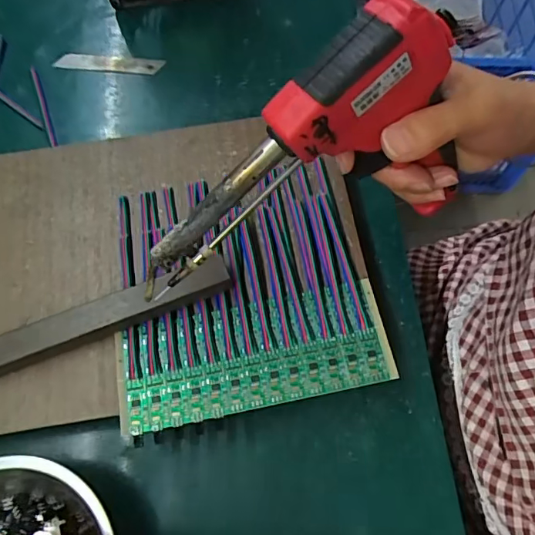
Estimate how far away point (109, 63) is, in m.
0.435
